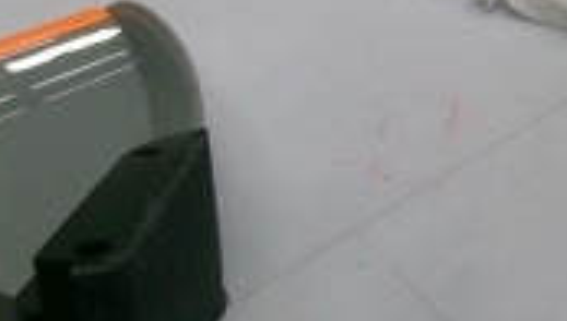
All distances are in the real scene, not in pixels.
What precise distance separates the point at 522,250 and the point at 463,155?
0.138 ft

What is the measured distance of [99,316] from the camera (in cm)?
7.8

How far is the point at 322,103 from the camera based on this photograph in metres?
0.26

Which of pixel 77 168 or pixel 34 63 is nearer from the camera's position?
pixel 77 168

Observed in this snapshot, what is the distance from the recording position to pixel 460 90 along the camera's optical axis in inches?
10.08

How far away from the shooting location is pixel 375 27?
283 millimetres

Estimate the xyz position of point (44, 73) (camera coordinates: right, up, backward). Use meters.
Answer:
(-0.080, 0.029, -0.264)

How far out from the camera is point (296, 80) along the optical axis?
0.864ft

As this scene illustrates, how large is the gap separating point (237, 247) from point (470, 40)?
12.9 centimetres

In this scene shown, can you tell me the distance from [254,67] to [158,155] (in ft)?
0.55

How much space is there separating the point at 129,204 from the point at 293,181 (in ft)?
0.46

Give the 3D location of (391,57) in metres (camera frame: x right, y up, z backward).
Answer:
(0.041, 0.038, -0.271)

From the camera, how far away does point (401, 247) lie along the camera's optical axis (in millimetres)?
209

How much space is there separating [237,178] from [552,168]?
0.337ft

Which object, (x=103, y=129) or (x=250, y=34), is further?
(x=250, y=34)

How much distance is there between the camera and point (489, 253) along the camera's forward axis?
20.5cm

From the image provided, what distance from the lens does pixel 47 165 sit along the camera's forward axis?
0.24 metres

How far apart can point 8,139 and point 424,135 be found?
0.443 feet

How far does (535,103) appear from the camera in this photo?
0.25 m

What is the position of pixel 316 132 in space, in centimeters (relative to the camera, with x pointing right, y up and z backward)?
(1.2, 0.9, -24.4)
